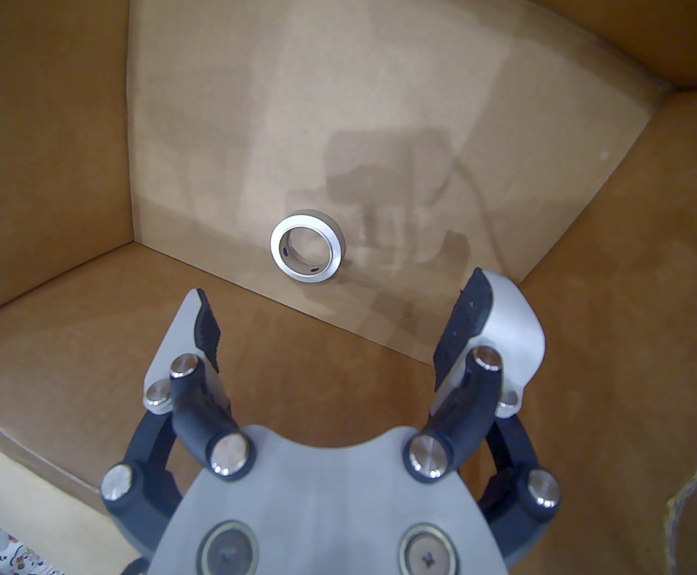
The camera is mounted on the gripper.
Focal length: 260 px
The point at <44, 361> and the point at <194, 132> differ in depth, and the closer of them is the point at <44, 361>.
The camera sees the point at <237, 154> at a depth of 0.17 metres.
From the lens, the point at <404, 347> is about 0.21 metres away.
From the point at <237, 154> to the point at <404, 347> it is 0.19 metres.
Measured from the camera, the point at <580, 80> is 0.11 metres away.
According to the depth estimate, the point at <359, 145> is 0.15 metres from the camera.
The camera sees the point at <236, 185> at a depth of 0.18 metres.
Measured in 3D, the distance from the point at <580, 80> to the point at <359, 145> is 0.12 metres.
